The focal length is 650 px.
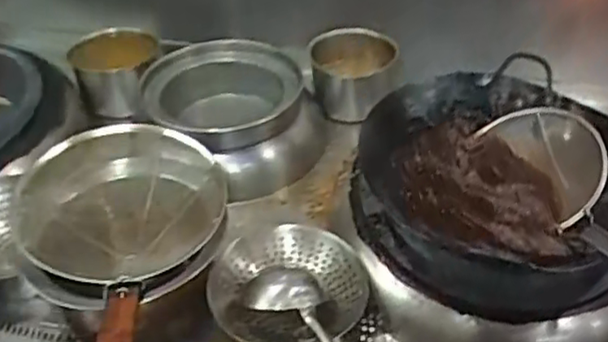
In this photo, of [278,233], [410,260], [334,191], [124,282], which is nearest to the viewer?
[124,282]

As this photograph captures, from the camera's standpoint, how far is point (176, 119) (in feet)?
4.089

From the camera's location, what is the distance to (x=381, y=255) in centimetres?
96.5

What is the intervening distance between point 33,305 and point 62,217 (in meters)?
0.188

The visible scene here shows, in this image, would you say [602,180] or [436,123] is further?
[436,123]

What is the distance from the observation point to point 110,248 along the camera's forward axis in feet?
3.272

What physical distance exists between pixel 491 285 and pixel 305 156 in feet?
1.665

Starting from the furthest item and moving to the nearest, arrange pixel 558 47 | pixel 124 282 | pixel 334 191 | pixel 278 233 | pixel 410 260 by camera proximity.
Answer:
1. pixel 558 47
2. pixel 334 191
3. pixel 278 233
4. pixel 410 260
5. pixel 124 282

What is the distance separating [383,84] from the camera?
1279mm

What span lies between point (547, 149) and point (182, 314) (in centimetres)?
60.5

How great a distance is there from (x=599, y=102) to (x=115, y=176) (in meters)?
0.973

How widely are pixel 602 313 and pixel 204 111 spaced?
0.766m

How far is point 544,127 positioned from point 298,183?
0.448 meters

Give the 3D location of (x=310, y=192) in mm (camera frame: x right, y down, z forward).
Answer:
(11, 40, 1195)

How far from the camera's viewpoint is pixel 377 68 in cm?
129.9

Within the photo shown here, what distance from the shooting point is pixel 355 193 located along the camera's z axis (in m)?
1.035

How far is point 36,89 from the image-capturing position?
5.105ft

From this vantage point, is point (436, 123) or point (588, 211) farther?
point (436, 123)

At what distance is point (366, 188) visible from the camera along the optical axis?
3.311ft

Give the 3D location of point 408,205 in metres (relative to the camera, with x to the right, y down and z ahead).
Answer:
(0.151, 0.050, 0.936)

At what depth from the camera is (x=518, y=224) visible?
918 mm

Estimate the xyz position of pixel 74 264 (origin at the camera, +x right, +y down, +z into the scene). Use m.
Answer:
(-0.341, 0.139, 0.981)

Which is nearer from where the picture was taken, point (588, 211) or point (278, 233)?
point (588, 211)
